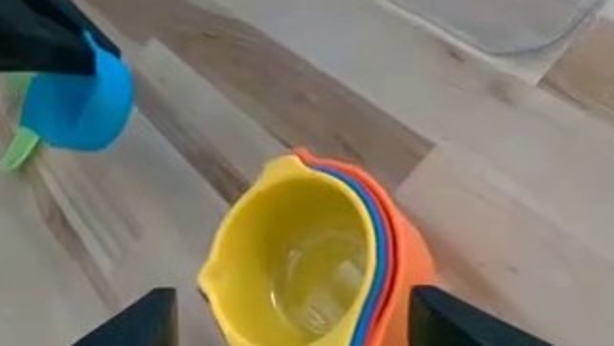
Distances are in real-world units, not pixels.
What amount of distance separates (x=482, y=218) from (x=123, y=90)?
202 millimetres

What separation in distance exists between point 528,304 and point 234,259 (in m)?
0.117

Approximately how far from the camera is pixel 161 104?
404 mm

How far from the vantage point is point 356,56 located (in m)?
0.337

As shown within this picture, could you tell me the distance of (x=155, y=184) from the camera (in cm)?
37.7

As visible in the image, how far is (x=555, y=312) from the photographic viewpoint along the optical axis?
9.49 inches

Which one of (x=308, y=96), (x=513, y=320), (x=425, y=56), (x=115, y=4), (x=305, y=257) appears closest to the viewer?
(x=513, y=320)

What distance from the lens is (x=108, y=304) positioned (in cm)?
35.9

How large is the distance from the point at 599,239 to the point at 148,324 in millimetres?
207

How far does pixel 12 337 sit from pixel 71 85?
182 millimetres

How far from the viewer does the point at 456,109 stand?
0.967 ft

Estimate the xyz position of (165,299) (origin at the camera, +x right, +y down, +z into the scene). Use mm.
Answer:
(-23, 20, 96)

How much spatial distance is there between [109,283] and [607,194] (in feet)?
0.877

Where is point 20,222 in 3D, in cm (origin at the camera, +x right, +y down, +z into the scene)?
(-21.2, 3.6, 43.6)

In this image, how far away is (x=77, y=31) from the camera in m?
0.331

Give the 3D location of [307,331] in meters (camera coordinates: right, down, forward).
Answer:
(0.000, 0.067, 0.260)

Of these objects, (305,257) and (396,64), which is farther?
(396,64)

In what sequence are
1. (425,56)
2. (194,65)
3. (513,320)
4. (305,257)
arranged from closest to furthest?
(513,320), (305,257), (425,56), (194,65)

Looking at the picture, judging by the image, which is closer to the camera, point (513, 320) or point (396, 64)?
point (513, 320)

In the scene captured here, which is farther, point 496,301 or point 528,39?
point 528,39

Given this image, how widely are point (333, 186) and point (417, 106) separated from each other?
0.290 ft

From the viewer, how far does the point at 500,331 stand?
8.8 centimetres

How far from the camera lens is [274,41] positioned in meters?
0.373
